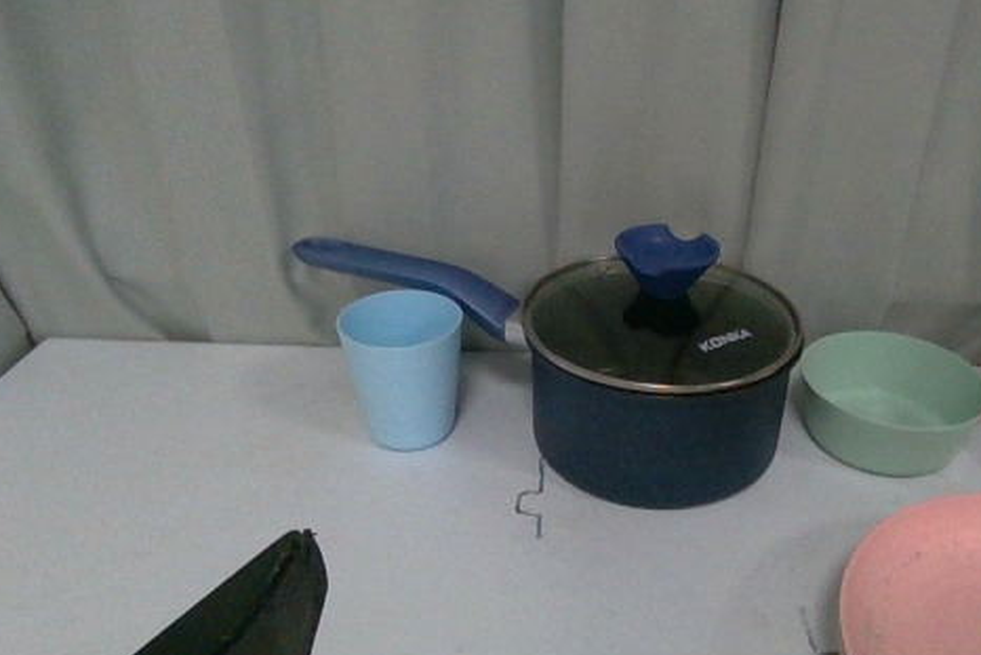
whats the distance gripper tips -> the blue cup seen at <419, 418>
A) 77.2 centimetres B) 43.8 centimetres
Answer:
B
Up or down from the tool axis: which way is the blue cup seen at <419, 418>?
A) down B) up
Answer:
A
